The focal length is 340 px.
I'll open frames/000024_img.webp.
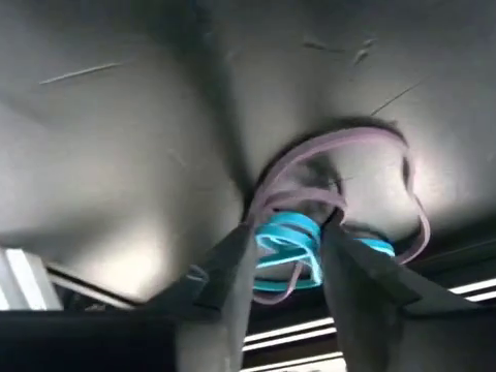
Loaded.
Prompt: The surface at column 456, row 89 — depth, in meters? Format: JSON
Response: {"result_m": 0.089}

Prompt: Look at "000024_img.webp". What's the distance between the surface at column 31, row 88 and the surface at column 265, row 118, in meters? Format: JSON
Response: {"result_m": 0.063}

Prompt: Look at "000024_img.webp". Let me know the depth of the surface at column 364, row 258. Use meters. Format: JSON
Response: {"result_m": 0.078}

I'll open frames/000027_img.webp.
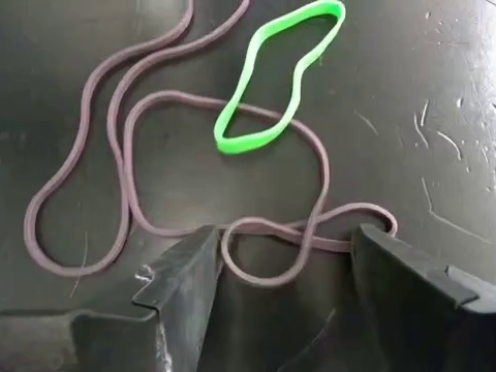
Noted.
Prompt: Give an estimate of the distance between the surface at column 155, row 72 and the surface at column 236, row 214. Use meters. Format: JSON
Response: {"result_m": 0.065}

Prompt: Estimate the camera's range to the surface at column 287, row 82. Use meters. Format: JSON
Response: {"result_m": 0.131}

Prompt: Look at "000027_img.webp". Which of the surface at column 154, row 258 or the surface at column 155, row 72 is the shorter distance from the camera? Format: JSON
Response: {"result": "surface at column 154, row 258"}

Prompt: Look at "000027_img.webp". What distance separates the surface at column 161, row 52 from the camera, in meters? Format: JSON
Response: {"result_m": 0.134}

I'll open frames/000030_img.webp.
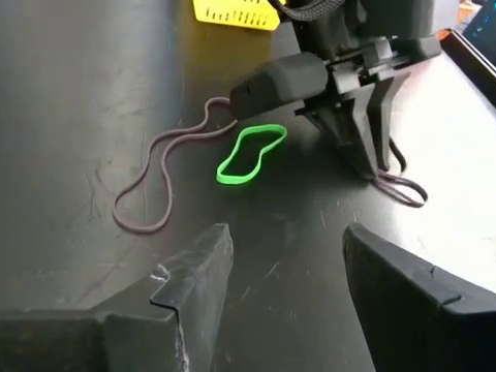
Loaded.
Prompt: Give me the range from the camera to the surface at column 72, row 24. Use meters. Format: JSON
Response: {"result_m": 0.310}

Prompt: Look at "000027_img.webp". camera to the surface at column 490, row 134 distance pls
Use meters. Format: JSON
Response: {"result_m": 0.125}

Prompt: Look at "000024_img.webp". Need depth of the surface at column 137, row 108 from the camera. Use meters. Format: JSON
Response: {"result_m": 0.096}

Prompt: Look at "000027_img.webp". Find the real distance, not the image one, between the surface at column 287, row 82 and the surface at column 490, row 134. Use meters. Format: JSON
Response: {"result_m": 0.082}

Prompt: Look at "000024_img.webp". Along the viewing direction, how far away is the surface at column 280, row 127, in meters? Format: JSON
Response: {"result_m": 0.100}

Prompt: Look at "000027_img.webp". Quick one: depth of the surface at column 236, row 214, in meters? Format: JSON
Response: {"result_m": 0.117}

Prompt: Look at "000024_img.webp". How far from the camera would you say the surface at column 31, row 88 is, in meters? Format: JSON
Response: {"result_m": 0.091}

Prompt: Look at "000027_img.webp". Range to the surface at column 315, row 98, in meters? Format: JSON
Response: {"result_m": 0.130}

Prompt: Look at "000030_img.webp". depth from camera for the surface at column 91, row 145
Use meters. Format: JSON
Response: {"result_m": 0.232}

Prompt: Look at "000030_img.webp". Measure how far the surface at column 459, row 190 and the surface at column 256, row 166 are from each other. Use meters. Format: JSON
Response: {"result_m": 0.191}

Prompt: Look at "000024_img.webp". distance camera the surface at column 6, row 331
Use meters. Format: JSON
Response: {"result_m": 0.034}

